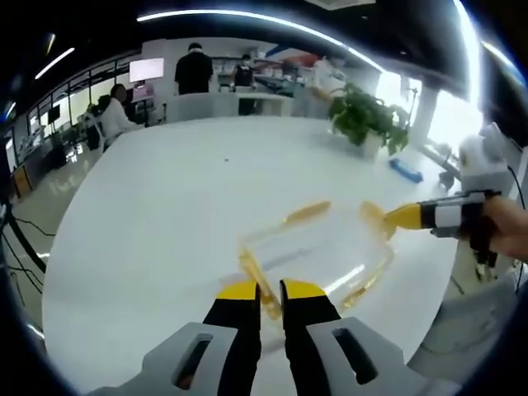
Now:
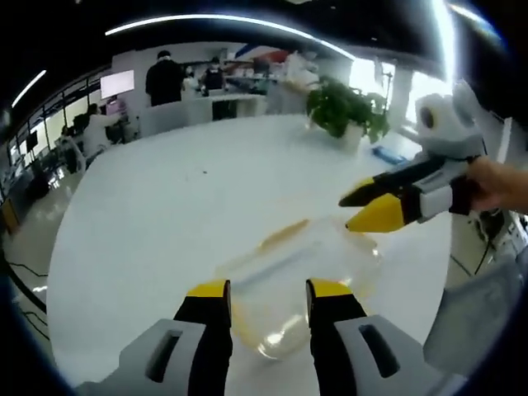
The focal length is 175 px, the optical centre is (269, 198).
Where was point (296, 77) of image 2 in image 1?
[323, 82]
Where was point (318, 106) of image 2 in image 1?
[341, 113]
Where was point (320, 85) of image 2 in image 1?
[345, 92]
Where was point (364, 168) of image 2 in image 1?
[379, 177]
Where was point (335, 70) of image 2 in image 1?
[362, 80]
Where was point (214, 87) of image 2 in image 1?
[243, 84]
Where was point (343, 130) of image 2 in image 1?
[363, 138]
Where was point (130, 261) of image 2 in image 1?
[144, 230]
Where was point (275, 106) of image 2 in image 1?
[301, 109]
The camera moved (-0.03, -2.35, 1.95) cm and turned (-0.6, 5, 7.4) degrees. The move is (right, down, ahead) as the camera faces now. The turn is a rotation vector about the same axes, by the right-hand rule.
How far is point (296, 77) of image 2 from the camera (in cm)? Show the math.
In image 1: (323, 82)
Lens distortion: too large to triangulate
Depth ≈ 115.5 cm
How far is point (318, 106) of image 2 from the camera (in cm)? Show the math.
In image 1: (341, 113)
Lens distortion: too large to triangulate
Depth ≈ 58.4 cm
